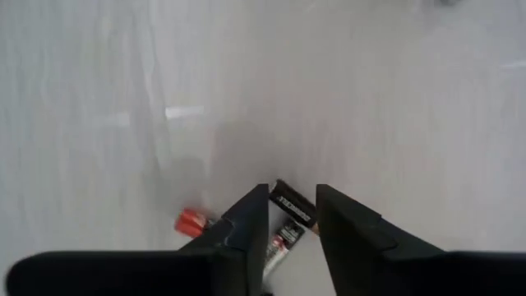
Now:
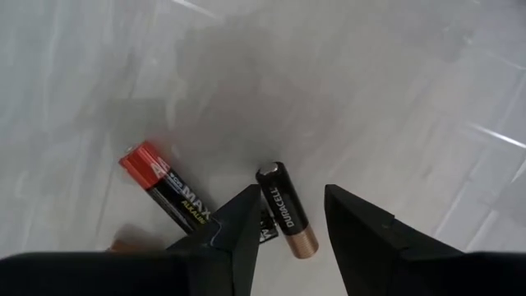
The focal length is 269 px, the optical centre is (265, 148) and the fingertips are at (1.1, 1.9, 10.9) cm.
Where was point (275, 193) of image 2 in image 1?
[283, 200]
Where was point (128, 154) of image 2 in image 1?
[177, 219]
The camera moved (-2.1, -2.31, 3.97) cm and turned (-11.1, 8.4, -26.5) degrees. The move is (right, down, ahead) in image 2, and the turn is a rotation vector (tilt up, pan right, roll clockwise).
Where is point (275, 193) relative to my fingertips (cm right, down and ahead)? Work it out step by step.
In image 1: (283, 200)
Lens distortion: small
Corrected for the turn = (283, 200) rotated by (11.1, -8.4, 26.5) degrees = (232, 143)
Shift in y = 143 − 193 = -50 px
Pixels from centre = 143 − 148 = -5 px
Depth = (focal length × move down − pixels from centre × move ahead) ÷ shift = (269 × (-2.31) − (-5) × 3.97) ÷ (-50) = (-621.39 − (-19.85)) ÷ (-50) = -601.54 ÷ (-50) = 12.0 cm
Right of the camera = (x − centre x) × depth ÷ focal length = (275 − 265) × 12.0 ÷ 269 = 0.4 cm
Down from the camera = (y − centre y) × depth ÷ focal length = (193 − 148) × 12.0 ÷ 269 = 2.0 cm
Offset = (right, down, depth) − fingertips = (0.4, 2.0, 12.0) − (1.1, 1.9, 10.9) = (-0.7, 0.1, 1.1) cm
Is that point where the fingertips would close? maybe
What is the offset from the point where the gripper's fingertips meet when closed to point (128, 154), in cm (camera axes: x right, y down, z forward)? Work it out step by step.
In image 1: (177, 219)
Lens distortion: small
Corrected for the turn = (177, 219) rotated by (11.1, -8.4, 26.5) degrees = (122, 112)
Shift in y = 112 − 154 = -42 px
Pixels from centre = 112 − 148 = -36 px
Depth = (focal length × move down − pixels from centre × move ahead) ÷ shift = (269 × (-2.31) − (-36) × 3.97) ÷ (-42) = (-621.39 − (-142.92)) ÷ (-42) = -478.47 ÷ (-42) = 11.4 cm
Right of the camera = (x − centre x) × depth ÷ focal length = (128 − 265) × 11.4 ÷ 269 = -5.8 cm
Down from the camera = (y − centre y) × depth ÷ focal length = (154 − 148) × 11.4 ÷ 269 = 0.3 cm
Offset = (right, down, depth) − fingertips = (-5.8, 0.3, 11.4) − (1.1, 1.9, 10.9) = (-6.9, -1.6, 0.5) cm
Is that point where the fingertips would close? no
